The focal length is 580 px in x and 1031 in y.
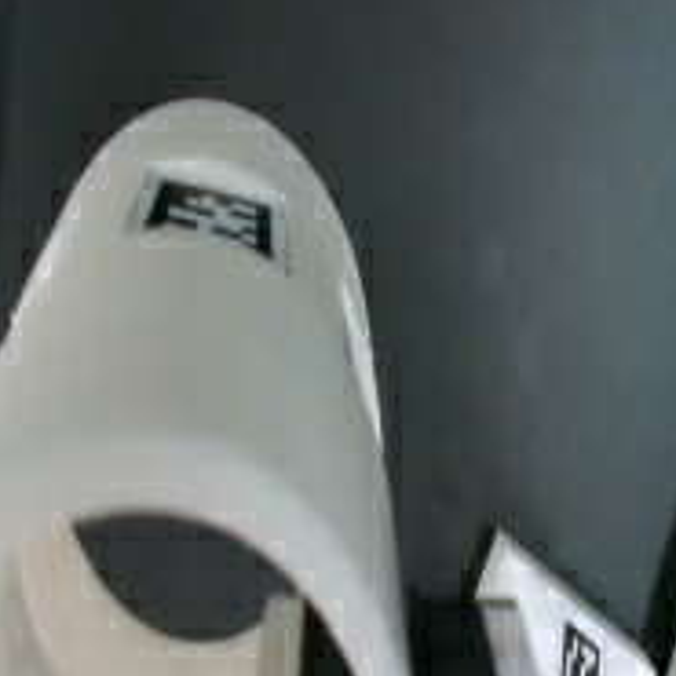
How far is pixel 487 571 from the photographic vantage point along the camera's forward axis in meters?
0.261

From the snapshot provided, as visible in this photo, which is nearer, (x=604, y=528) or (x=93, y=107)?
(x=93, y=107)

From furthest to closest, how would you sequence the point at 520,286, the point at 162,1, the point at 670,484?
the point at 670,484 > the point at 520,286 > the point at 162,1

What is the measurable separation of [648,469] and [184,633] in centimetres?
21.2

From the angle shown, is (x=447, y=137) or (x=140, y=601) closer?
(x=447, y=137)

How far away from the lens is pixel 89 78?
21.7 centimetres

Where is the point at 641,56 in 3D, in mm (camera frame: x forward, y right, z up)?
(232, 123, 64)

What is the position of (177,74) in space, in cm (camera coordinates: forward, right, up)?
(21.9, -6.1, 5.6)

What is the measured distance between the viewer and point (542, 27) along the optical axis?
22.7 centimetres

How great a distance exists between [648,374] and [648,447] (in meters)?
0.020

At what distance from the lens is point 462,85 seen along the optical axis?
0.748ft

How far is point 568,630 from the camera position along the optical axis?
25.4 cm

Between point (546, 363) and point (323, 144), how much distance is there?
0.110 m

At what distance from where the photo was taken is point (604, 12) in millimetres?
228

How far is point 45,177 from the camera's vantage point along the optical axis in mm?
221

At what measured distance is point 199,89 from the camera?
0.220 meters

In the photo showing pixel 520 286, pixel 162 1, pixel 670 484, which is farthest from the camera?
pixel 670 484

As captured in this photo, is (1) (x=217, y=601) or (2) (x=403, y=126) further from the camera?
(1) (x=217, y=601)

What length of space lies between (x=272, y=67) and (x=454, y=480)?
0.126m

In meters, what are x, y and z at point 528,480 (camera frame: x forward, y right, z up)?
(0.257, 0.085, -0.036)

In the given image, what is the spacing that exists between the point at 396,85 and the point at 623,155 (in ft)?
0.318

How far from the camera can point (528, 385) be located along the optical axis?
0.821 feet

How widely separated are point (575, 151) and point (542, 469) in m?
0.079
